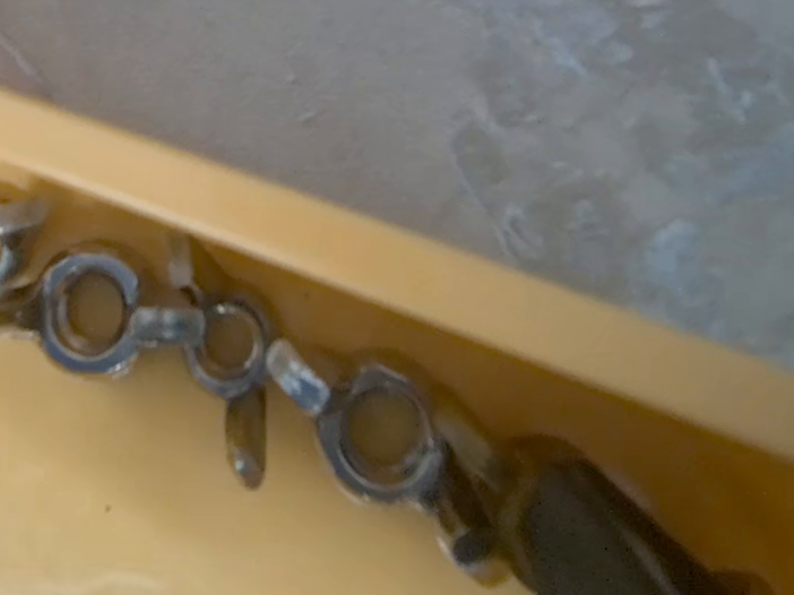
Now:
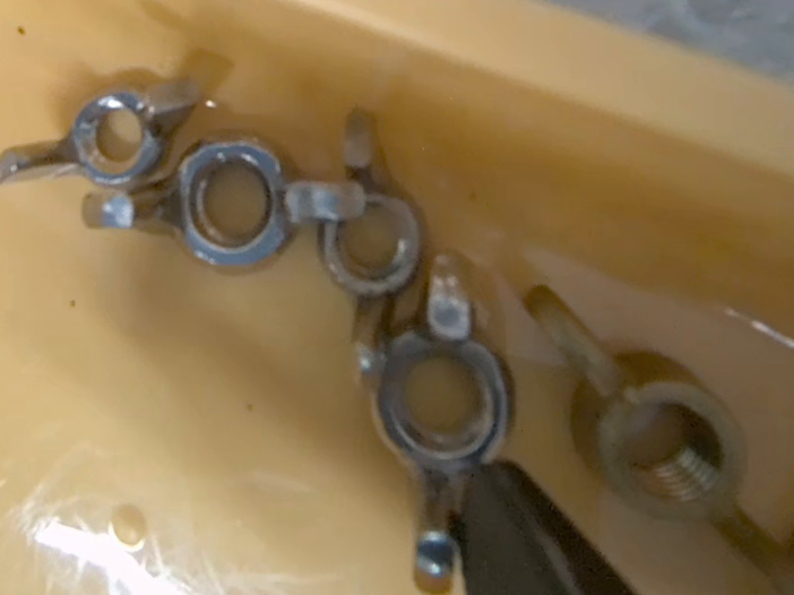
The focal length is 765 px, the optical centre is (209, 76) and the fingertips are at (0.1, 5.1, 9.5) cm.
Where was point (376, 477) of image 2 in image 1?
[229, 568]
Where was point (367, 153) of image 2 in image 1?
[190, 275]
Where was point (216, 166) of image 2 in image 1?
[76, 277]
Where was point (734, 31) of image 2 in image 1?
[528, 134]
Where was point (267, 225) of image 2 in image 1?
[125, 333]
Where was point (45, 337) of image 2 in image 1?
out of view
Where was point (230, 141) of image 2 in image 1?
[89, 253]
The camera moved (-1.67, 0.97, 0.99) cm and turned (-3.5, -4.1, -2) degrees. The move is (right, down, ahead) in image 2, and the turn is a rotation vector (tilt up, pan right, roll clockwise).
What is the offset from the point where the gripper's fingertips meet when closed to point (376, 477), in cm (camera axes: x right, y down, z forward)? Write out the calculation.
In image 1: (229, 568)
Lens distortion: small
Without the rotation = (229, 568) rotated by (3.5, 4.1, 2) degrees = (266, 507)
Parallax in x = 266 - 376 = -110 px
Pixels from centre = 266 - 209 = 57 px
Depth = (focal length × move right - pixels from centre × move ahead) / parallax = (765 × (-1.67) - 57 × 0.99) / (-110) = (-1277.55 - 56.43) / (-110) = -1333.98 / (-110) = 12.1 cm
Right of the camera ≈ 2.7 cm
Down from the camera ≈ 6.0 cm
Offset = (right, down, depth) - fingertips = (2.7, 6.0, 12.1) - (0.1, 5.1, 9.5) = (2.6, 0.9, 2.6) cm
Between the fingers? no
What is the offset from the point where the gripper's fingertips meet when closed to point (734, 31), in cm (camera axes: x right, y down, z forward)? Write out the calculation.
In image 1: (528, 134)
Lens distortion: small
Without the rotation = (528, 134) rotated by (3.5, 4.1, 2) degrees = (592, 101)
Parallax in x = 592 - 734 = -142 px
Pixels from centre = 592 - 209 = 383 px
Depth = (focal length × move right - pixels from centre × move ahead) / parallax = (765 × (-1.67) - 383 × 0.99) / (-142) = (-1277.55 - 379.17) / (-142) = -1656.72 / (-142) = 11.7 cm
Right of the camera = (x - centre x) × depth / focal length = (734 - 209) × 11.7 / 765 = 8.0 cm
Down from the camera = (y - centre y) × depth / focal length = (31 - 76) × 11.7 / 765 = -0.7 cm
Offset = (right, down, depth) - fingertips = (8.0, -0.7, 11.7) - (0.1, 5.1, 9.5) = (7.9, -5.8, 2.2) cm
Between the fingers? no
